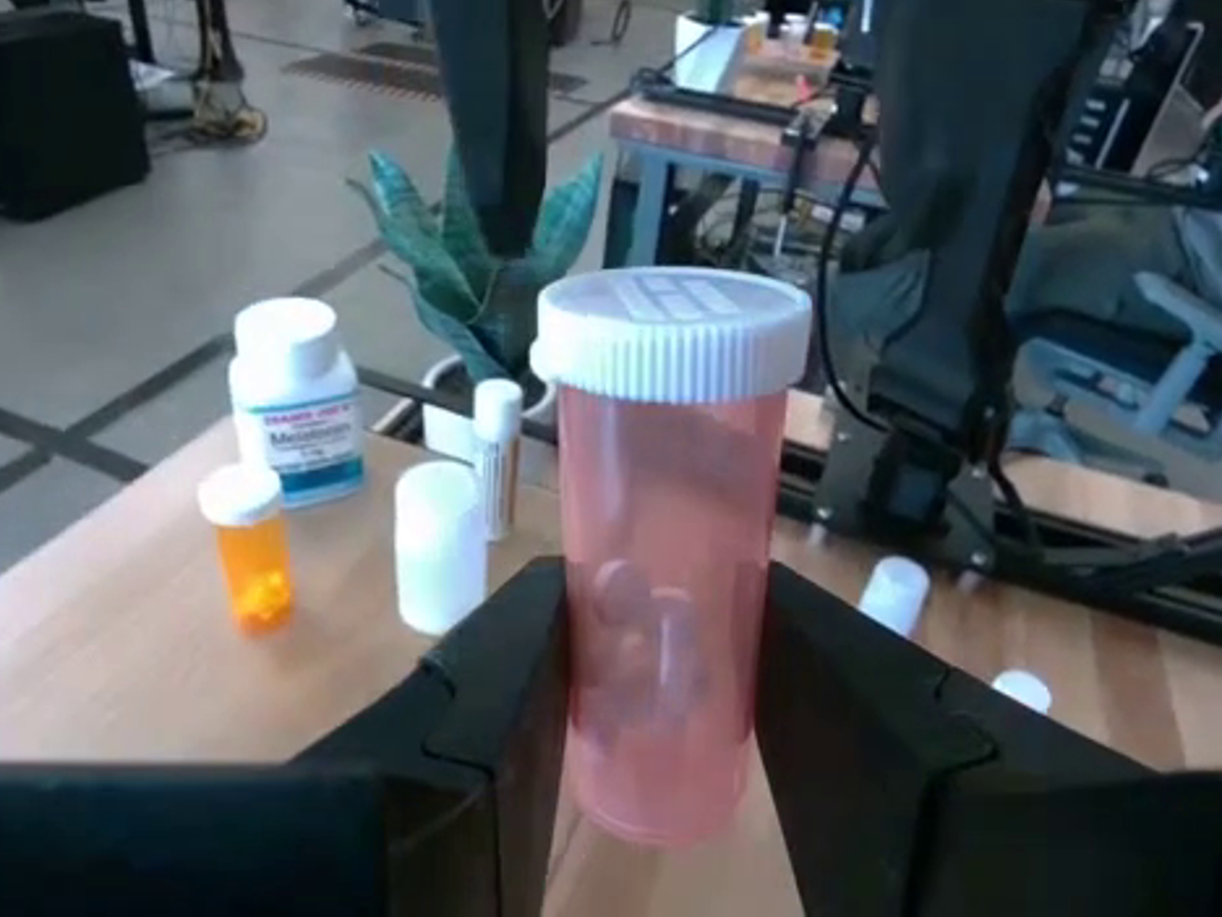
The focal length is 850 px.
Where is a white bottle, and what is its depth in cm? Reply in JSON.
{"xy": [288, 369], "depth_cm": 34.0}
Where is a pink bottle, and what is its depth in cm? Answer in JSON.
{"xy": [672, 343], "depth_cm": 7.5}
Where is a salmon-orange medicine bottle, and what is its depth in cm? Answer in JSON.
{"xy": [241, 497], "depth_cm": 28.7}
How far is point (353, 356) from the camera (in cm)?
240.4
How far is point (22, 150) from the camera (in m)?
2.819
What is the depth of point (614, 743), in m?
0.094
